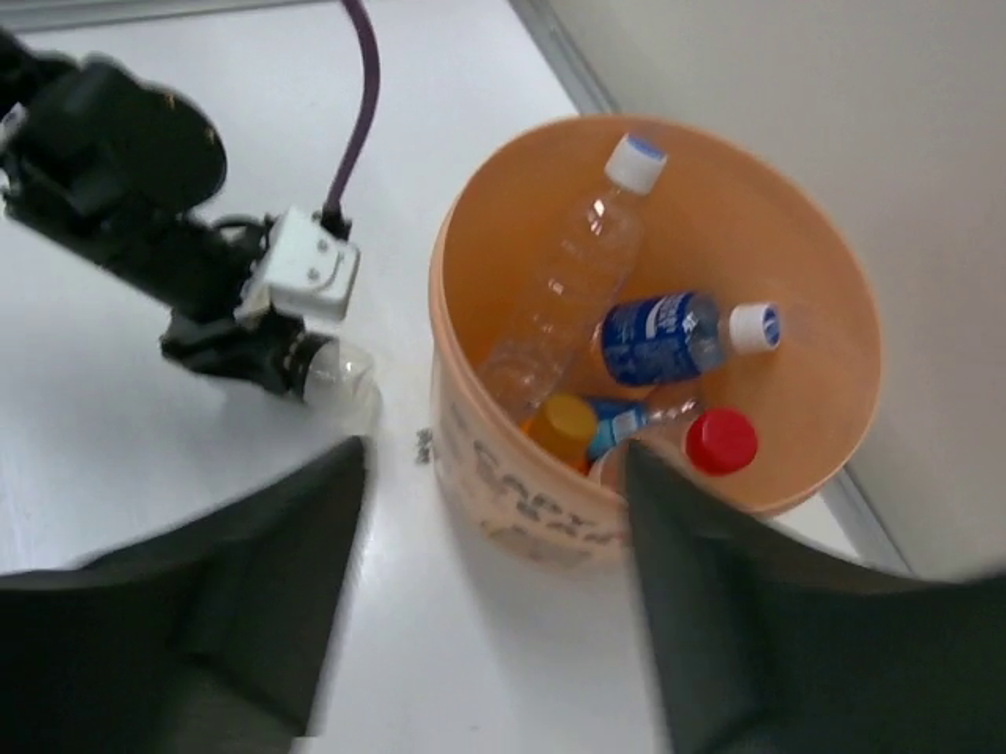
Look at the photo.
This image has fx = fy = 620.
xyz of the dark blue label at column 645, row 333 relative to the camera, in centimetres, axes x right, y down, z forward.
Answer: (8.6, -2.6, 41.7)
